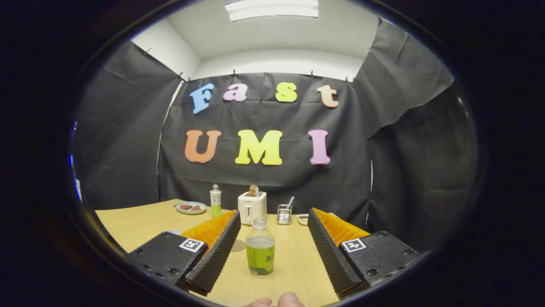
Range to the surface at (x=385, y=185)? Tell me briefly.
Estimated at 66 cm.
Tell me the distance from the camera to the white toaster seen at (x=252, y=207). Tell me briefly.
Close to 60 cm.
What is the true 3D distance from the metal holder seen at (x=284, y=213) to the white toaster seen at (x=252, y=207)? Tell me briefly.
About 17 cm.
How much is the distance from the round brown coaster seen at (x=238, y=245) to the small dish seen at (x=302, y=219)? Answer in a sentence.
The distance is about 38 cm.
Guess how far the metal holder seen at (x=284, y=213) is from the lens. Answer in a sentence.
I'd estimate 64 cm.
